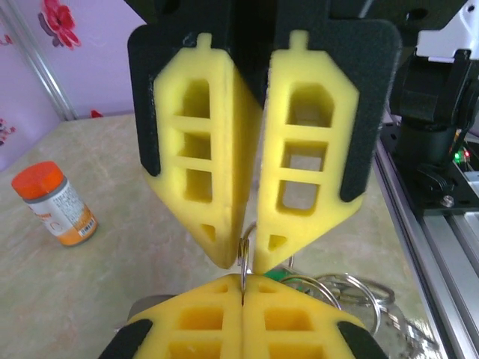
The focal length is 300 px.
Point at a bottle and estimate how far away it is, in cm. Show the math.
Pixel: (58, 206)
Edge pixels: (28, 168), (87, 239)
Size in the image = √((87 − 28)² + (239 − 168)²) = 92 px
Actual size ≈ 11.5 cm
Distance from the camera = focal length × actual size ÷ size in the image = 300 × 11.5 ÷ 92 = 37.5 cm
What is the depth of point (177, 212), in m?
0.09
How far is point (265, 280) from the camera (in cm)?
8.4
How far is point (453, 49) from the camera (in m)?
0.28
